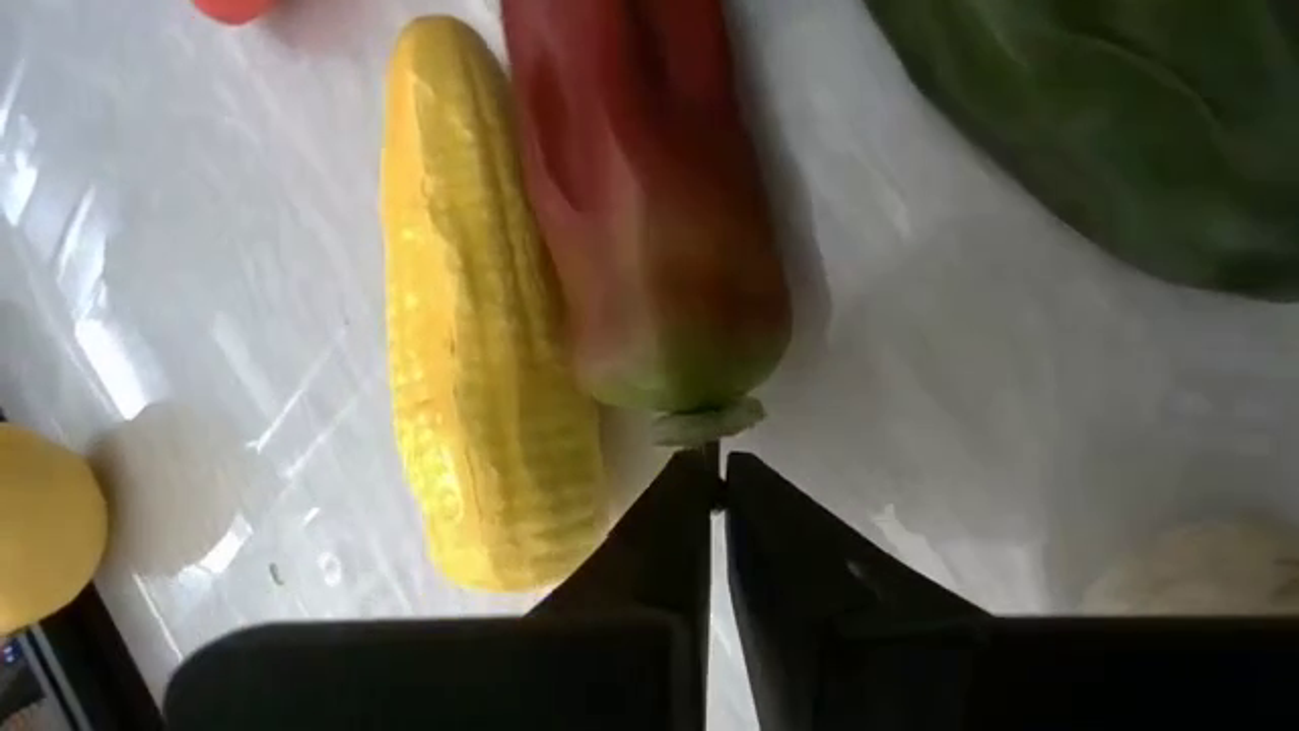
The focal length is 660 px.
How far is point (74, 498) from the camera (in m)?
0.225
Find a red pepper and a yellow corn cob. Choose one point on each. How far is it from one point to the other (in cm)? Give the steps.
Red pepper: pixel (642, 175), depth ≈ 10.7 cm
Yellow corn cob: pixel (494, 415), depth ≈ 12.2 cm
Difference across the image ≈ 4.9 cm
Depth difference = 12.2 - 10.7 = 1.5 cm
Distance = √(difference across the image² + depth difference²) = √(4.9² + 1.5²) = 5.1 cm
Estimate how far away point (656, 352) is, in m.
0.107
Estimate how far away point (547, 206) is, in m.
0.120
